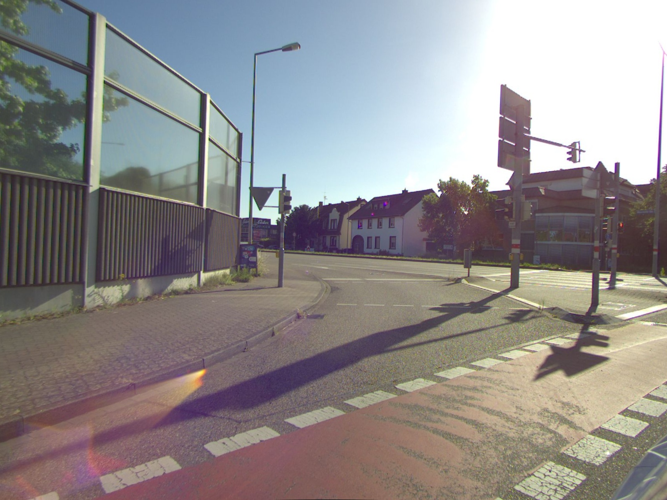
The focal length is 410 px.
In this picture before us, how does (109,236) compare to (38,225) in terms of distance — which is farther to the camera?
(109,236)

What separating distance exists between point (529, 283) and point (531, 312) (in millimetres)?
6656

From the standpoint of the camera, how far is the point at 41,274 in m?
6.84

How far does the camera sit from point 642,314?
926 cm

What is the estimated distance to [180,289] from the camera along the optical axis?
33.8 ft

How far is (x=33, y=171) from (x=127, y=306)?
2732 mm

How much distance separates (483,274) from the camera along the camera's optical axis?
62.9 ft

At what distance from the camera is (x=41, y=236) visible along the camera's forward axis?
6837 mm

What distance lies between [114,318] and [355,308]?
491cm

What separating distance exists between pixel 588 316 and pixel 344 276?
1001 cm

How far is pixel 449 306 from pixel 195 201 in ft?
23.5

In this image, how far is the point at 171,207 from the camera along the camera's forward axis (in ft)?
32.5

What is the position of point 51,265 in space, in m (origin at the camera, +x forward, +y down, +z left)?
(7.03, 0.26, 4.84)

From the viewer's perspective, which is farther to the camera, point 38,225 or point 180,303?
point 180,303

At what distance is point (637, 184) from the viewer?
5964 cm

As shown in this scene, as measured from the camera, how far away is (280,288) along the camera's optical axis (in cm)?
1231

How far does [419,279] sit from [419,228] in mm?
46534

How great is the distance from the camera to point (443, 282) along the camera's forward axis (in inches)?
610

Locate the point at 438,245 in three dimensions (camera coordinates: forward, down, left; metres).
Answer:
(53.22, -0.55, -13.50)

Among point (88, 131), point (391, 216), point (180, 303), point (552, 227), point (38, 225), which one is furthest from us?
point (391, 216)

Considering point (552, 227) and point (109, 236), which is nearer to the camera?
point (109, 236)

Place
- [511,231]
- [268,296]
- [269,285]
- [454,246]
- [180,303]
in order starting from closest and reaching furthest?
[180,303] → [268,296] → [269,285] → [511,231] → [454,246]

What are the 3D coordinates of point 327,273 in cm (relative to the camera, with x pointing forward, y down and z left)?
(1881, 101, 26)
